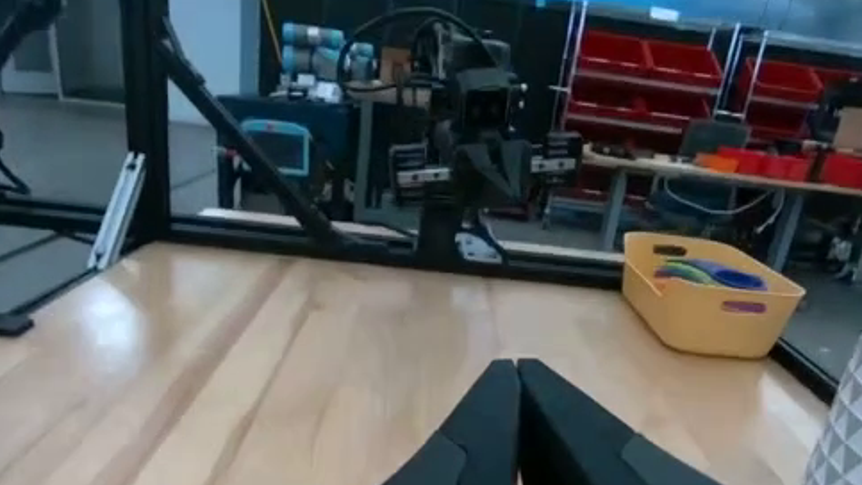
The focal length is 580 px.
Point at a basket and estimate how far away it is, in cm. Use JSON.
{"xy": [709, 293], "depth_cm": 56.1}
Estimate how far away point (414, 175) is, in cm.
52.7
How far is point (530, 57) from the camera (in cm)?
402.7
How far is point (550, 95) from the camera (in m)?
4.11
